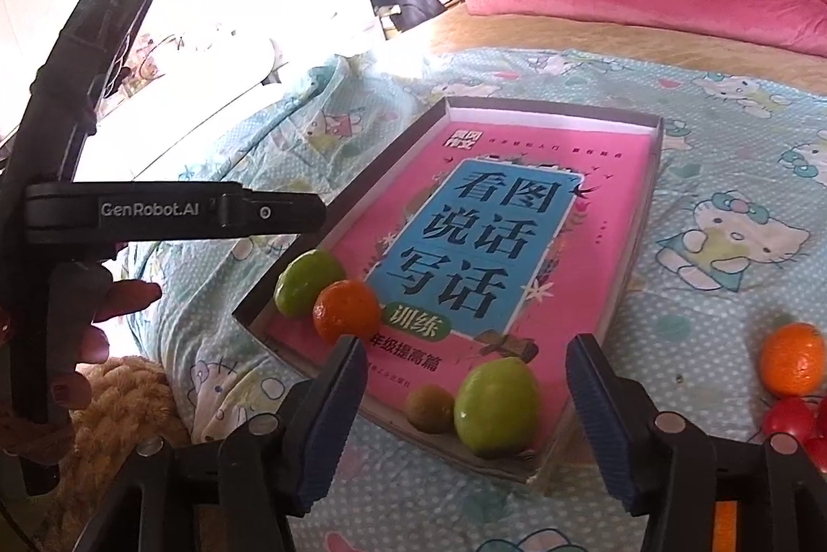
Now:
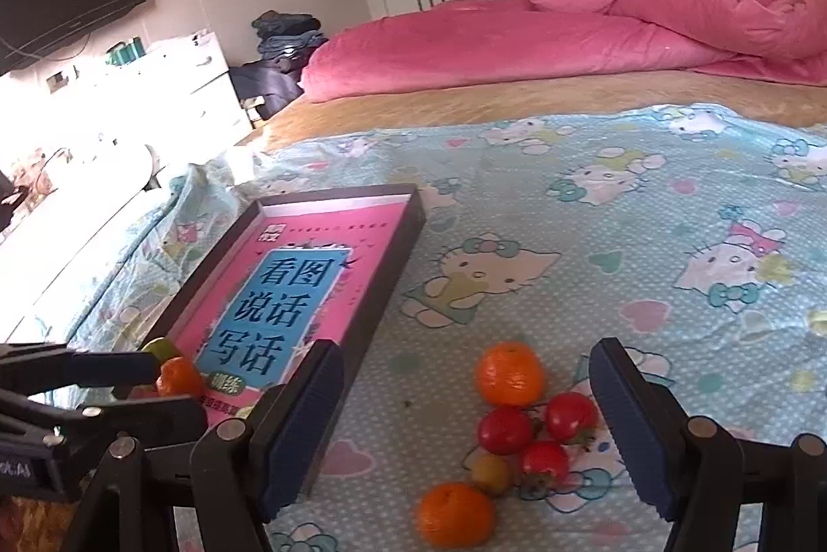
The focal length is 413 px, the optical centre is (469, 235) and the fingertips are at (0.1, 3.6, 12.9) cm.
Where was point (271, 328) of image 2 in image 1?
[484, 256]
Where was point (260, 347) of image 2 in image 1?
[470, 280]
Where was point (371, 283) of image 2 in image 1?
[630, 221]
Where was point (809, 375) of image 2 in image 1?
out of view
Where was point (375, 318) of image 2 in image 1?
[631, 266]
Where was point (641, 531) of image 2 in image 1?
out of view
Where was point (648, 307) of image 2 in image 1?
out of view
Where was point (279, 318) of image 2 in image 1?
[495, 245]
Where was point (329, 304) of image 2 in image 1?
[566, 238]
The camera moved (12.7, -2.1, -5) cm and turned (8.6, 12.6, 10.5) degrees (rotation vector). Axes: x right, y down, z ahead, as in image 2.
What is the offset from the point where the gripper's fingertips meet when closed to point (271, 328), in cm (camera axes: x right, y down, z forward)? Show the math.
Same point in image 1: (484, 256)
Lens distortion: too large to triangulate
Depth by eye ≈ 32.0 cm
Right of the camera ≈ -17.1 cm
Down from the camera ≈ 7.9 cm
From the fingertips = (right, down, depth) − fingertips = (-17.1, 7.9, 32.0) − (0.1, 3.6, 12.9) = (-17.2, 4.3, 19.1) cm
If I closed now, would that point be between the fingertips? no
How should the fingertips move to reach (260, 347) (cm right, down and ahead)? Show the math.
Same point in image 1: (470, 280)
Lens distortion: too large to triangulate
Depth by eye ≈ 30.4 cm
Right of the camera ≈ -17.5 cm
Down from the camera ≈ 9.3 cm
From the fingertips = (right, down, depth) − fingertips = (-17.5, 9.3, 30.4) − (0.1, 3.6, 12.9) = (-17.6, 5.7, 17.5) cm
If I closed now, would that point be between the fingertips? no
